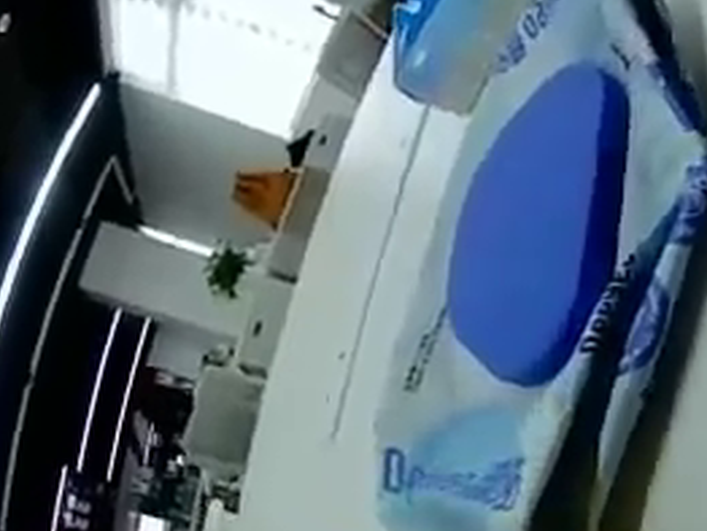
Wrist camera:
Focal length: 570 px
If I'm looking through this camera, how far away is the spot at pixel (559, 130)? Use centimeters. No need to be exact. Use a full sentence.
=> From the viewpoint of this photo, the spot at pixel (559, 130) is 17 cm away.
How far from the spot at pixel (446, 95) is the wipes pack at (549, 260)? Use centimeters. No need to be exact. Use a full sentence.
=> The segment joining the wipes pack at (549, 260) and the spot at pixel (446, 95) has a length of 22 cm.
From the camera, how far is the wipes pack at (549, 260)? Use centimeters. No need to be exact. Use a full sentence.
=> From the lens, the wipes pack at (549, 260) is about 15 cm away.
How far back from the lens is the spot at pixel (354, 87)? Use centimeters. No need to be exact. Use a full sentence.
=> The spot at pixel (354, 87) appears at a camera distance of 273 cm.
Now determine: the spot at pixel (446, 95) or the spot at pixel (225, 278), which is farther from the camera? Use a full sentence.
=> Ranking the spot at pixel (446, 95) and the spot at pixel (225, 278) by depth, the farther comes out as the spot at pixel (225, 278).
